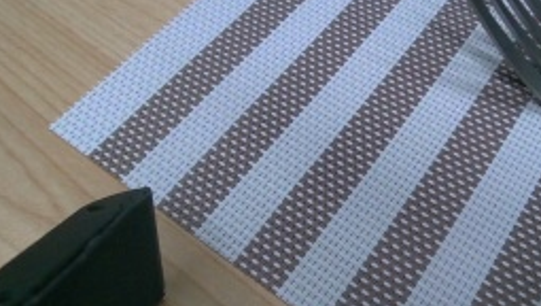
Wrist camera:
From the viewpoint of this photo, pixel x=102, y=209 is 0.077 metres away.
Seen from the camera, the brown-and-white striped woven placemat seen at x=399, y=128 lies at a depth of 0.111 metres.
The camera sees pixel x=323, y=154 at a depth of 0.110 metres.
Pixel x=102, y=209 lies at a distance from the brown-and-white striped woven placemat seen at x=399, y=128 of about 0.069 metres.
